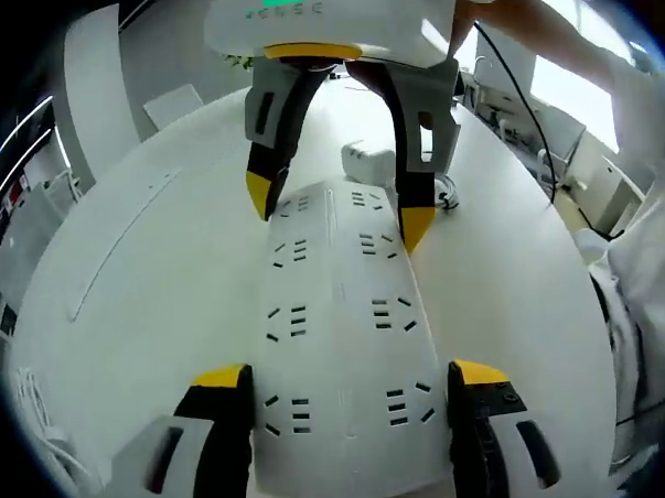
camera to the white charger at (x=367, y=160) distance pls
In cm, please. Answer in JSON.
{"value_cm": 20.6}

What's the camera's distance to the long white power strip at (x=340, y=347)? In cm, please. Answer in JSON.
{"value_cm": 9.5}

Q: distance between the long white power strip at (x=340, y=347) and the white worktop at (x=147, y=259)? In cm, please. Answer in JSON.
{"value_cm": 22.2}

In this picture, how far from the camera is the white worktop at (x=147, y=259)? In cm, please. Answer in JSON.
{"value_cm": 18.7}

